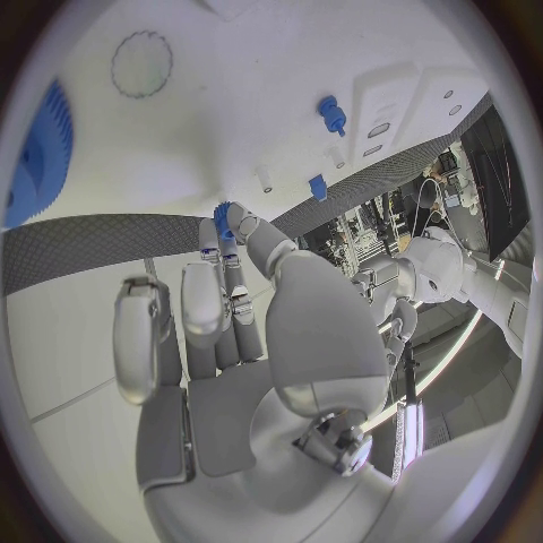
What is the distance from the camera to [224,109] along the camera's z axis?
0.060 meters

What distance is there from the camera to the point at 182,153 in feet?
0.241

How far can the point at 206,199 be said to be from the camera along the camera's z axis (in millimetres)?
134

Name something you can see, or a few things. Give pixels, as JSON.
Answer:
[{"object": "small blue gear", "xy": [223, 218]}]

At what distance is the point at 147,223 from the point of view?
4.82 inches

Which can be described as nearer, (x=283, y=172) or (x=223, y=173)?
(x=223, y=173)

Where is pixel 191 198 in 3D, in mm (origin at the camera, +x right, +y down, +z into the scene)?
(-66, -53, 121)

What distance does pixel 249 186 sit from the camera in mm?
145

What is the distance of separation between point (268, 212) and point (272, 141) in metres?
0.143

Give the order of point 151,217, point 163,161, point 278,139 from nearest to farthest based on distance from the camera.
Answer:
point 163,161 → point 278,139 → point 151,217

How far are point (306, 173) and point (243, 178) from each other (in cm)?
8.0

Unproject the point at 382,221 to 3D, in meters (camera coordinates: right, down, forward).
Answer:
(0.546, -0.190, 0.578)

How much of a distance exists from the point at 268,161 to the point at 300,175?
61mm

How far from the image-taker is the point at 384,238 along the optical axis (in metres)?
0.590

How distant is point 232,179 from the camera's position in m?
0.123

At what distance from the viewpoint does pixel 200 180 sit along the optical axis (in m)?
0.105

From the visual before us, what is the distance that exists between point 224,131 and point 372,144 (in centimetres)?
15.3

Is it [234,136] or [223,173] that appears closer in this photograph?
[234,136]
